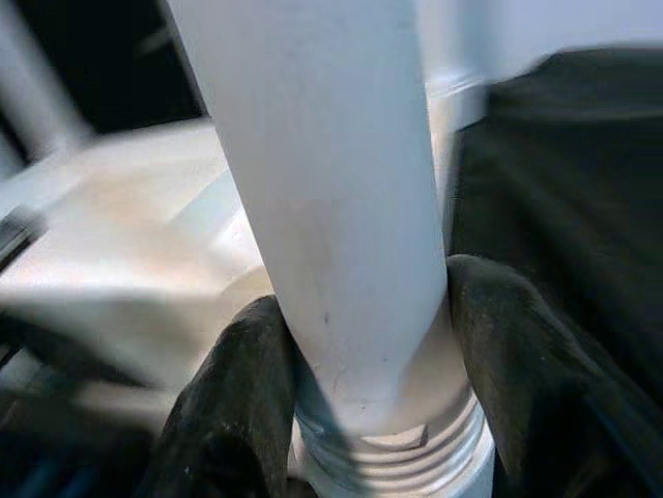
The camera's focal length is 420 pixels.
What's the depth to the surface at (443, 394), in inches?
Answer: 3 inches.
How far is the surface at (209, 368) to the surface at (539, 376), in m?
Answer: 0.05 meters.
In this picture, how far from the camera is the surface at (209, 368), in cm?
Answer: 7 centimeters.
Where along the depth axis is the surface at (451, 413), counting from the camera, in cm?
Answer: 9 centimeters.
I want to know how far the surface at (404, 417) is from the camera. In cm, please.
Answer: 9 centimeters.
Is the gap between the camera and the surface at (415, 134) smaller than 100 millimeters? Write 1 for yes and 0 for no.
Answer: 1
